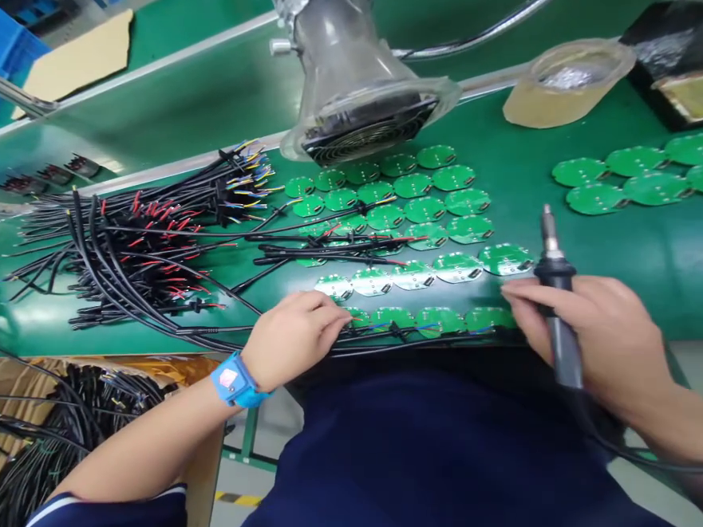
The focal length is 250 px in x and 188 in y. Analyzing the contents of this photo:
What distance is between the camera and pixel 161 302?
1.004 feet

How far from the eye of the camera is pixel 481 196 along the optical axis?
1.024 ft

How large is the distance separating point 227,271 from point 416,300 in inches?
9.89

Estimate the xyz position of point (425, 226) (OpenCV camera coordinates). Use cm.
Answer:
(8.2, -5.6, 30.8)

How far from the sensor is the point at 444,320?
0.28m

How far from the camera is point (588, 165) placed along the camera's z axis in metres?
0.30

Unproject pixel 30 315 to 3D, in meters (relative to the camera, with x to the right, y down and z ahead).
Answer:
(-0.709, 0.155, 0.436)

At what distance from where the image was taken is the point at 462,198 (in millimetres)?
314

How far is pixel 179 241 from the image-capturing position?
315mm

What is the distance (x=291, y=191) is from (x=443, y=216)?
0.666 ft

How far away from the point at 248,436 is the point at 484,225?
115.0 cm

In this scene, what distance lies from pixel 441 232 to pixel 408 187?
0.283 feet

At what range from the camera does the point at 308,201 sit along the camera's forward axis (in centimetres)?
34.0

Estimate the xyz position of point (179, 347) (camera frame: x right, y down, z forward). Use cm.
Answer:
(-34.2, 22.4, 45.0)

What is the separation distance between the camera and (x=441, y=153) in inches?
13.08

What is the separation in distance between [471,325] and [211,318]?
31.6 centimetres

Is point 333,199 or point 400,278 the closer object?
point 400,278

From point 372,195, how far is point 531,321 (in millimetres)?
233

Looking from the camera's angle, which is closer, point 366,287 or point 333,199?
point 366,287

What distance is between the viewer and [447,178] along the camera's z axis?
32.3cm
